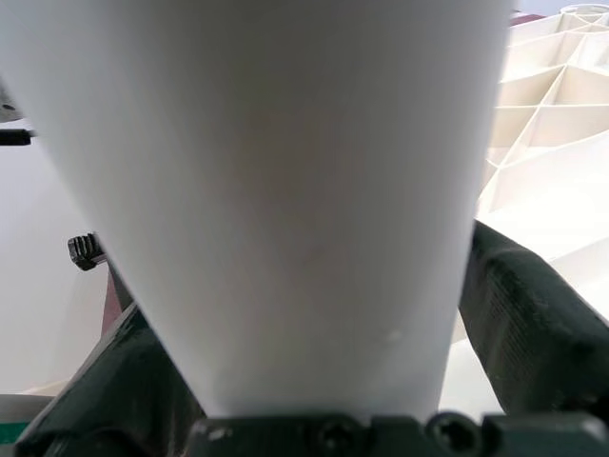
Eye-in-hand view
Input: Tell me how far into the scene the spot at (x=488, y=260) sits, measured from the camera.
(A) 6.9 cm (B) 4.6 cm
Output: (A) 6.9 cm
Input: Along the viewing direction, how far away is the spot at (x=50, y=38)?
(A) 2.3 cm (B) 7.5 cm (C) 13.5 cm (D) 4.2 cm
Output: (D) 4.2 cm
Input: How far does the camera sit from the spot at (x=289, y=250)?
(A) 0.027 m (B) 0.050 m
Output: (B) 0.050 m
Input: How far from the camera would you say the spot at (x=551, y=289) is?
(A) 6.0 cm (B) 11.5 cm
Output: (A) 6.0 cm
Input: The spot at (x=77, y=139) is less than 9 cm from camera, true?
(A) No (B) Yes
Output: (B) Yes
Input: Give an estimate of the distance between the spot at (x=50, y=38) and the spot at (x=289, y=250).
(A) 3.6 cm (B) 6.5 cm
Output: (A) 3.6 cm
